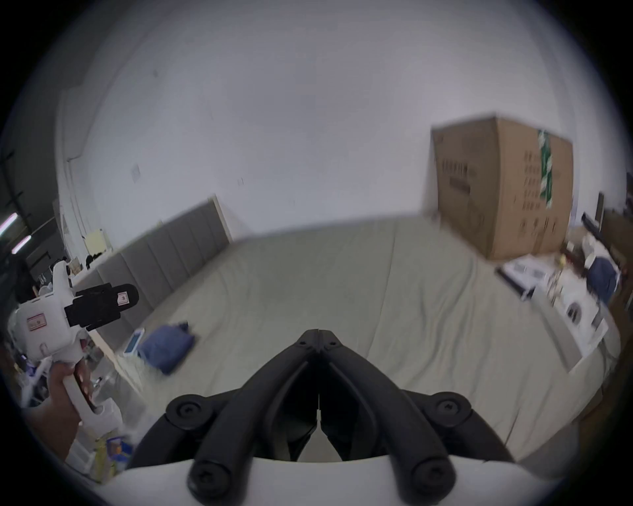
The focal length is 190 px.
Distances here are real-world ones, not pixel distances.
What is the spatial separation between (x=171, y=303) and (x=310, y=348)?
0.99 metres

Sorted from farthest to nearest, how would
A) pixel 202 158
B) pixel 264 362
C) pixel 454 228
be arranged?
pixel 202 158 > pixel 454 228 > pixel 264 362

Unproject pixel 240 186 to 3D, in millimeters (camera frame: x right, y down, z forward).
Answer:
(-530, -470, 1198)

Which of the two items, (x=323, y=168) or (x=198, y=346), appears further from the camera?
(x=323, y=168)

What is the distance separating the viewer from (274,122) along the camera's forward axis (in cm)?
94.4

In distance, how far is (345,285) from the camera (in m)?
0.60

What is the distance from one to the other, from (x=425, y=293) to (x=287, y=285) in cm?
46.3

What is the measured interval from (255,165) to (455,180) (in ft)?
3.81

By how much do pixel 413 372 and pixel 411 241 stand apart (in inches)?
22.40

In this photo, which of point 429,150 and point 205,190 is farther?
point 205,190

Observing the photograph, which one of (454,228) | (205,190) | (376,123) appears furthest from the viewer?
(205,190)

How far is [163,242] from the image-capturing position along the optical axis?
80.8 centimetres

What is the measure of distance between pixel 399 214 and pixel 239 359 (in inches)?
42.29

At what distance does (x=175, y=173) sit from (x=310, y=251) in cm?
141.0

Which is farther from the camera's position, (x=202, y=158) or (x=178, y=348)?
(x=202, y=158)

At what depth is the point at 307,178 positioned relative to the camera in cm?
109.2

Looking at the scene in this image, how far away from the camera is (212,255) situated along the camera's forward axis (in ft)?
3.87

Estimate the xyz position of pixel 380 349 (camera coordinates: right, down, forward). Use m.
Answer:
(0.145, 0.215, 0.371)

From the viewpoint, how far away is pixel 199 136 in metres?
1.04

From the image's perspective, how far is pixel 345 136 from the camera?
3.036 feet

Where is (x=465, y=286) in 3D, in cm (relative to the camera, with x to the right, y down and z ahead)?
(44.6, 10.0, 44.0)

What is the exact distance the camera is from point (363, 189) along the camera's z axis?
105.9 centimetres

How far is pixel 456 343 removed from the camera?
0.31 m
